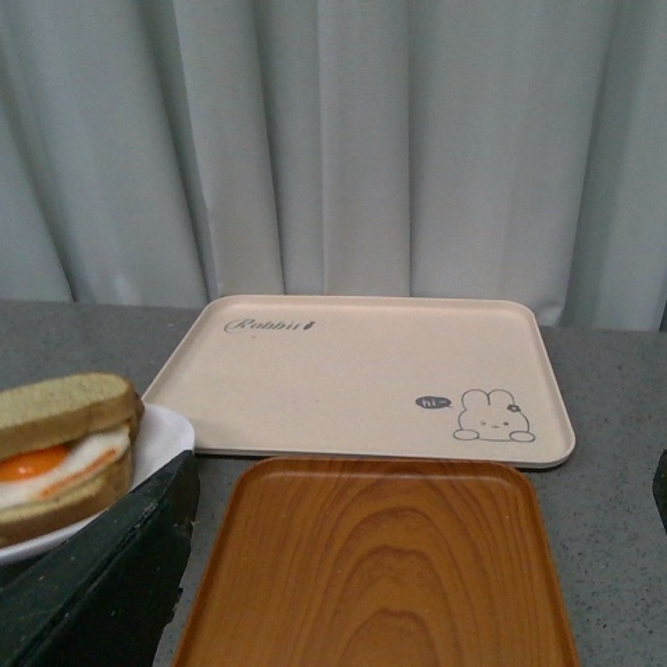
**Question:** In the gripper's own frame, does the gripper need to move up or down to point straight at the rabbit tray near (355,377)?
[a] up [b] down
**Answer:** [b]

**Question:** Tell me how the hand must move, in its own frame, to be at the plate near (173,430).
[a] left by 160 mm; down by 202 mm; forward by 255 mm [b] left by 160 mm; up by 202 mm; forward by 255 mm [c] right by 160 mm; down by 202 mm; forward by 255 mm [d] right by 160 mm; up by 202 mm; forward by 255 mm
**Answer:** [a]

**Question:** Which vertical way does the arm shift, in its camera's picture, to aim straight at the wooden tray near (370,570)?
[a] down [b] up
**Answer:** [a]

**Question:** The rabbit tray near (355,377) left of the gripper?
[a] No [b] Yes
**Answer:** [b]

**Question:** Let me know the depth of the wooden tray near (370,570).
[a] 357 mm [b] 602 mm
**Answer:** [a]

